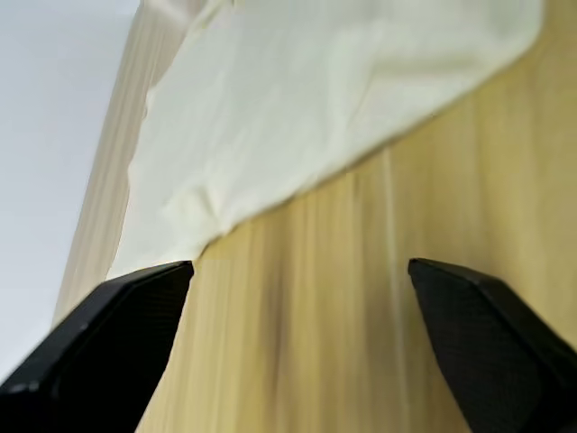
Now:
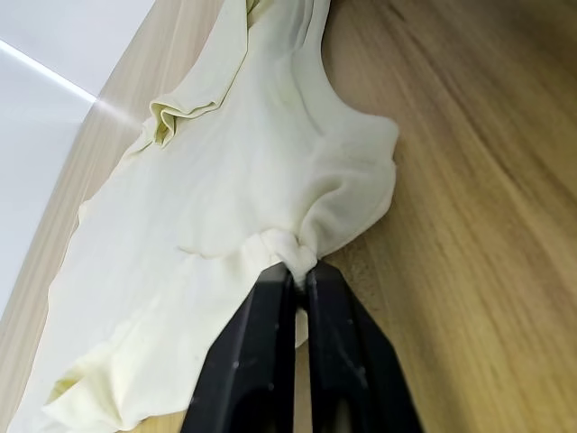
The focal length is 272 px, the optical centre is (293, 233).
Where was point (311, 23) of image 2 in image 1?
out of view
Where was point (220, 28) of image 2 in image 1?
out of view
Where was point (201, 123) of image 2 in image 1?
out of view
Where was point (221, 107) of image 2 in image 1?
out of view
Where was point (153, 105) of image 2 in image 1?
out of view
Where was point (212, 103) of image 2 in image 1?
out of view
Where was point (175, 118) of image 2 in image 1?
out of view
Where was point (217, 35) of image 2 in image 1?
out of view
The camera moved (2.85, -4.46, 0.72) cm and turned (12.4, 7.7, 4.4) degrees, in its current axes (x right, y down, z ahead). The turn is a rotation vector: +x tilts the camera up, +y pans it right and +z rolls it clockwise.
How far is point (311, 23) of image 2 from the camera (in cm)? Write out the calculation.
Match in image 1: out of view, so can't triangulate
Estimated depth ≈ 16.9 cm
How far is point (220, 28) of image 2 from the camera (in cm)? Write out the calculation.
Match in image 1: out of view, so can't triangulate
Estimated depth ≈ 25.0 cm
